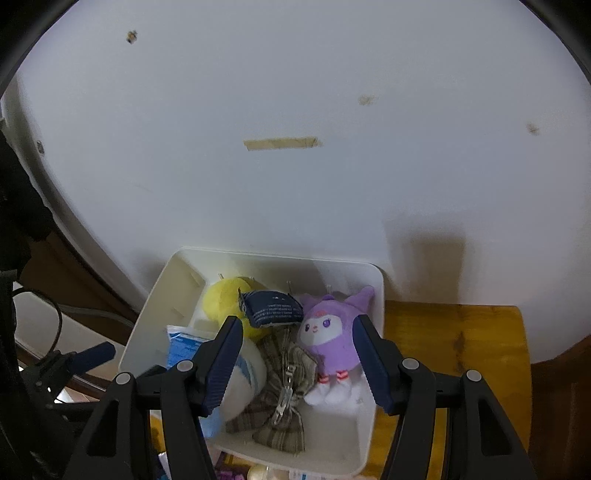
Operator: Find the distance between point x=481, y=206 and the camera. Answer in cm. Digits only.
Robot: 20.3
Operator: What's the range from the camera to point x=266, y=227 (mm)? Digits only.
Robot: 310
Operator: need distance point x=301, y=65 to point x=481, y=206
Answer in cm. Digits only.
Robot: 24.7
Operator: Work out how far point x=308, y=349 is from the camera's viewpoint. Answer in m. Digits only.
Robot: 0.242
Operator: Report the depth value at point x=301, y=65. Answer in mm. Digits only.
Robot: 149
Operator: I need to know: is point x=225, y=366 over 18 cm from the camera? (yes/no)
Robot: no
